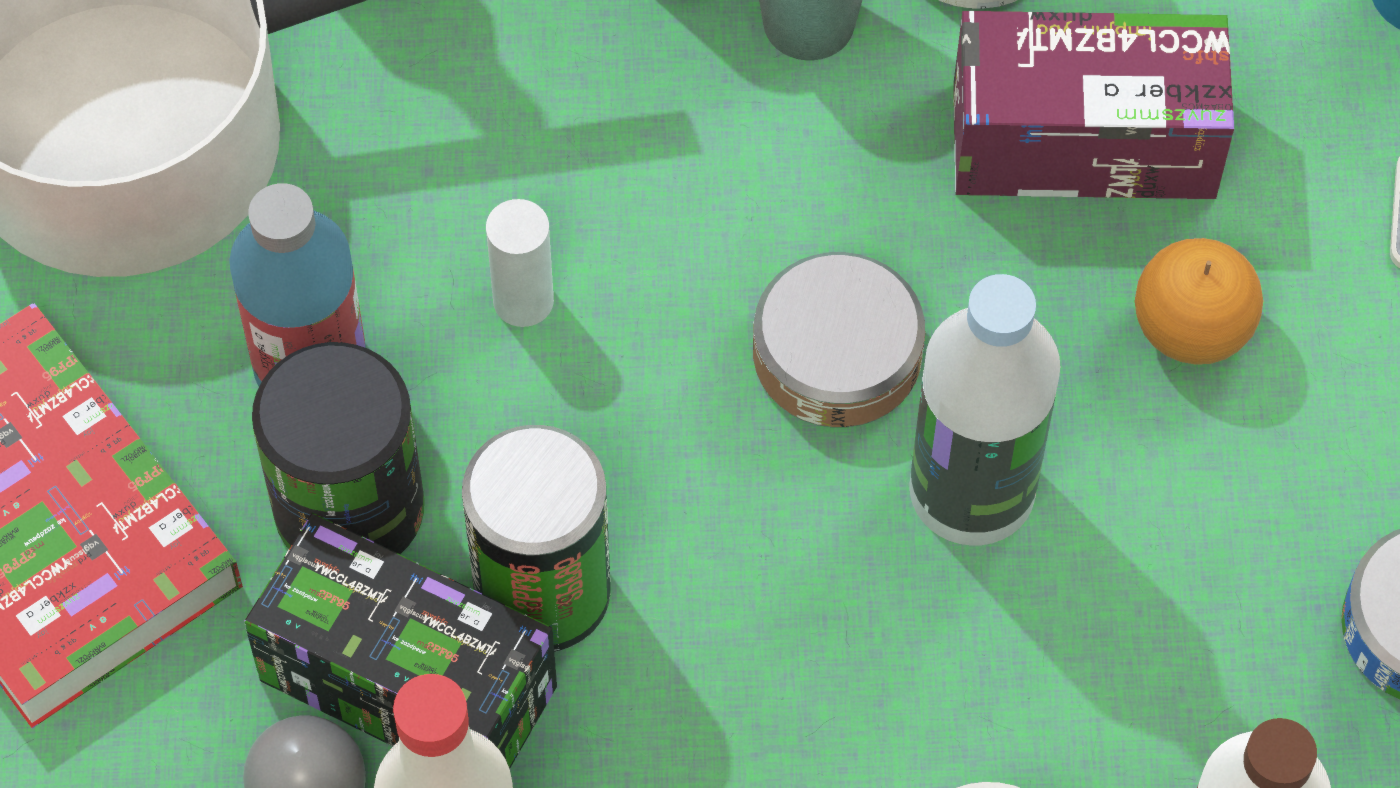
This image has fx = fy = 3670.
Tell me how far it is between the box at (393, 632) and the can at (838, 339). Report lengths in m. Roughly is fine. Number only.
0.3
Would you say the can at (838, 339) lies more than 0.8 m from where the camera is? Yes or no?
Yes.
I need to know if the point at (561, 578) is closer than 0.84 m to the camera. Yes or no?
No.
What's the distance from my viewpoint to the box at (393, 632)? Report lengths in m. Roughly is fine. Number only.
1.7
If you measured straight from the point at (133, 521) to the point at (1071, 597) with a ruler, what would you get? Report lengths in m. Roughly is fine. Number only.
0.5
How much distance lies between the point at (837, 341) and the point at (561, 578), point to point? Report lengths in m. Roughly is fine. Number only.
0.2
